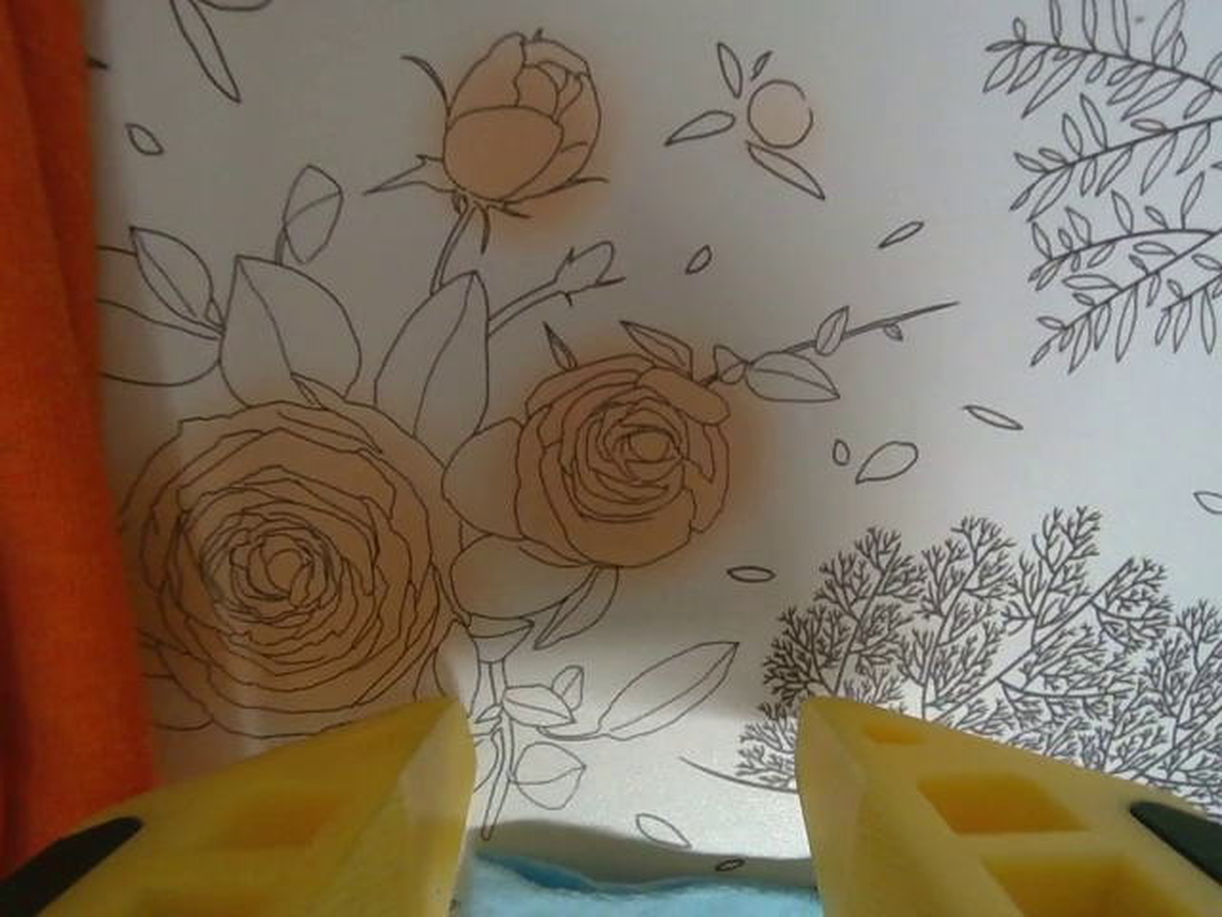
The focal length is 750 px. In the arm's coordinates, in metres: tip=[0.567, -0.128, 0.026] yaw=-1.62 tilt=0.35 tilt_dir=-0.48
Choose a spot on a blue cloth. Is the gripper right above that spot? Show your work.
Blue cloth: at (506, 887)
Spot straight below the gripper: (628, 722)
Gap right in the picture ≈ -0.017 m
Gap up in the picture ≈ -0.023 m
Picture right, in the arm's axes = (cos(yaw), sin(yaw)) = (cos(-1.62), sin(-1.62)) = (-0.049, -0.999)
Picture up, in the arm's axes = (-sin(yaw), cos(yaw)) = (0.999, -0.049)
Move = gap right × picture right + gap up × picture up = -0.017 × (-0.049, -0.999) + (-0.023) × (0.999, -0.049) = (-0.022, 0.018) m
New position = tip + move = (0.567, -0.128) + (-0.022, 0.018) = (0.545, -0.110) m
Distance to move = √((-0.022)² + 0.018²) = 0.028 m
Lined up (within 0.02 m)? 0.028 ≥ 0.02, so no
